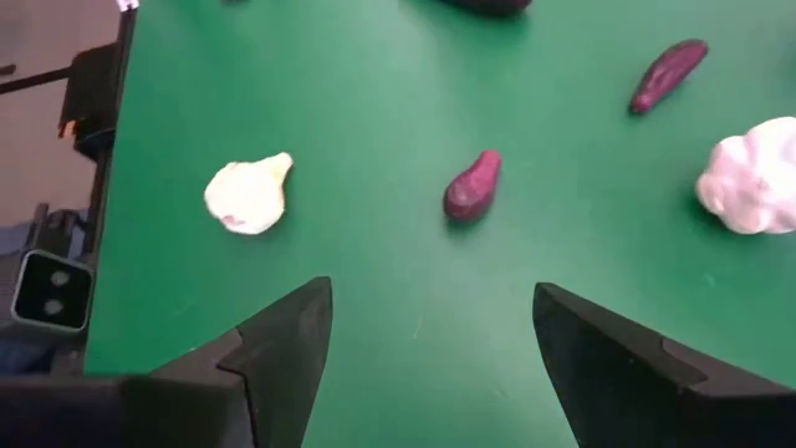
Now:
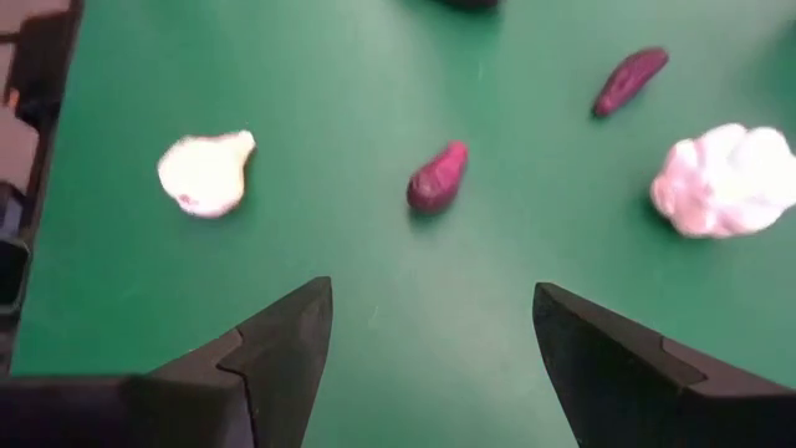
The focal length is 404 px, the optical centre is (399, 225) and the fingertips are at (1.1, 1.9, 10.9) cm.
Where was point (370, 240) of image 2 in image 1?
[407, 251]
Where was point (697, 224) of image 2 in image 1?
[750, 222]
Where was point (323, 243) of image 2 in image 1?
[362, 255]
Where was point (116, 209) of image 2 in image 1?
[167, 232]
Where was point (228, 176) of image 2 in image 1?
[269, 195]
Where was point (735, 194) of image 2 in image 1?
[790, 189]
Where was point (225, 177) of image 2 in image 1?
[266, 196]
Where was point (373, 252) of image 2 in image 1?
[411, 262]
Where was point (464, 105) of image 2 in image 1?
[495, 112]
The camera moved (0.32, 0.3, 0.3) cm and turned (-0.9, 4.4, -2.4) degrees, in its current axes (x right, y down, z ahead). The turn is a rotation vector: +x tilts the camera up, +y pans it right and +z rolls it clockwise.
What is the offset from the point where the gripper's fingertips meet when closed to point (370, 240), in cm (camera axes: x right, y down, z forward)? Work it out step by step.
Same point in image 1: (407, 251)
Lens distortion: small
Corrected for the turn = (407, 251) rotated by (0.9, -4.4, 2.4) degrees = (375, 244)
Shift in x = 375 - 370 = 5 px, too small to triangulate
Estimated depth ≈ 23.9 cm
Right of the camera = (x - centre x) × depth / focal length = (370 - 399) × 23.9 / 404 = -1.7 cm
Down from the camera = (y - centre y) × depth / focal length = (240 - 225) × 23.9 / 404 = 0.9 cm
From the fingertips = (right, down, depth) - fingertips = (-1.7, 0.9, 23.9) - (1.1, 1.9, 10.9) = (-2.8, -1.0, 13.0) cm
Between the fingers? no
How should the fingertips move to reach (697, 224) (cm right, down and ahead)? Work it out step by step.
Same point in image 1: (750, 222)
Lens distortion: small
Corrected for the turn = (750, 222) rotated by (0.9, -4.4, 2.4) degrees = (699, 229)
Shift in y = 229 - 224 = 5 px, too small to triangulate
Estimated depth ≈ 21.3 cm
Right of the camera ≈ 15.9 cm
Down from the camera ≈ -0.1 cm
From the fingertips = (right, down, depth) - fingertips = (15.9, -0.1, 21.3) - (1.1, 1.9, 10.9) = (14.8, -2.0, 10.4) cm
Between the fingers? no
